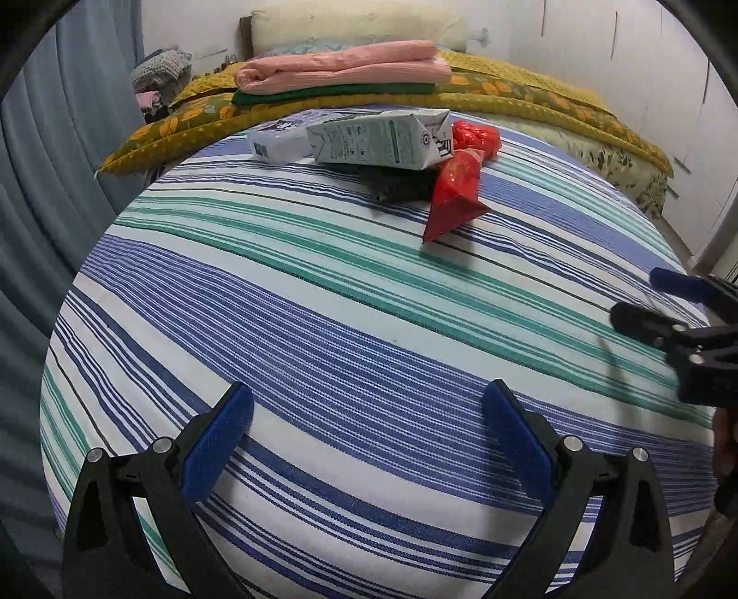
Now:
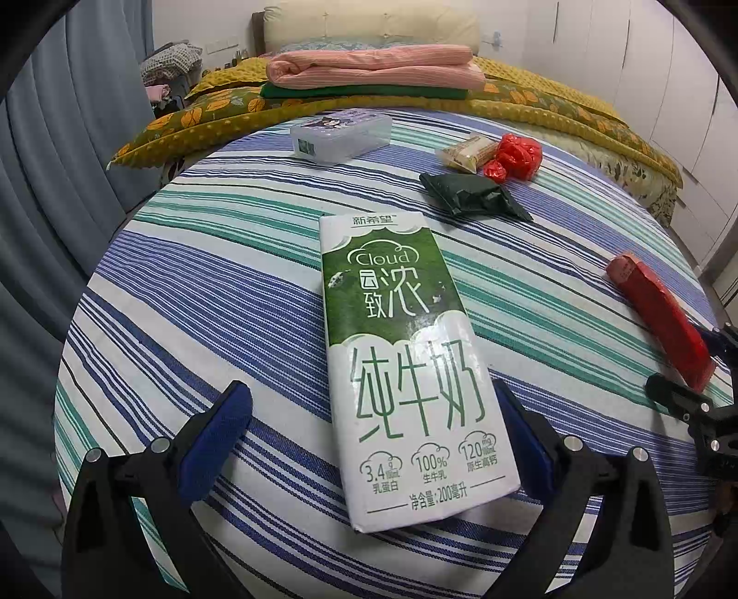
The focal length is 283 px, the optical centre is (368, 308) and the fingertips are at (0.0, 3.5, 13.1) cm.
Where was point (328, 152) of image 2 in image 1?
[280, 153]
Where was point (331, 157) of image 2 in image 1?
[283, 157]
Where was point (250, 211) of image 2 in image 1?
[208, 212]
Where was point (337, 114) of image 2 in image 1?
[292, 117]
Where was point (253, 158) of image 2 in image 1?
[218, 163]
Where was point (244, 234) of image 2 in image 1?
[200, 232]
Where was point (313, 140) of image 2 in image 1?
[266, 143]
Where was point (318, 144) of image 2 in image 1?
[270, 146]
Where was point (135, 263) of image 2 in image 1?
[112, 262]
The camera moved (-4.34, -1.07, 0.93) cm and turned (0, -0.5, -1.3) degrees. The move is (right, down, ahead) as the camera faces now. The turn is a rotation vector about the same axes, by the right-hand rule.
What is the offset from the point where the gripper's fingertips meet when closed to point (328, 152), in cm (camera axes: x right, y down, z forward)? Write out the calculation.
Same point in image 1: (280, 153)
Lens distortion: too large to triangulate
Depth by eye ≈ 22.1 cm
Right of the camera ≈ -3.5 cm
Down from the camera ≈ -13.7 cm
Offset = (right, down, depth) - fingertips = (-3.5, -13.7, 22.1) - (0.0, 3.5, 13.1) = (-3.5, -17.2, 9.0) cm
Would closing now pinch that exact spot? no
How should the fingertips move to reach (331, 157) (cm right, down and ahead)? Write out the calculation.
Same point in image 1: (283, 157)
Lens distortion: too large to triangulate
Depth by eye ≈ 22.5 cm
Right of the camera ≈ -3.3 cm
Down from the camera ≈ -13.5 cm
Offset = (right, down, depth) - fingertips = (-3.3, -13.5, 22.5) - (0.0, 3.5, 13.1) = (-3.3, -17.0, 9.4) cm
Would closing now pinch that exact spot? no
